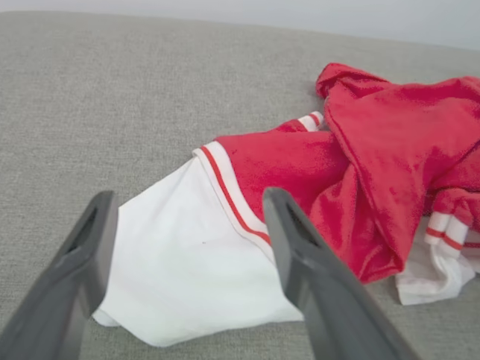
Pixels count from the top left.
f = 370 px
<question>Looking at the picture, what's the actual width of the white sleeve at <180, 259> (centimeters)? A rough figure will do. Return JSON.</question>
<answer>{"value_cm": 9}</answer>
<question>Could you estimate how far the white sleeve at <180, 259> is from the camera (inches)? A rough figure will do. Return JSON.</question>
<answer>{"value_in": 8}</answer>
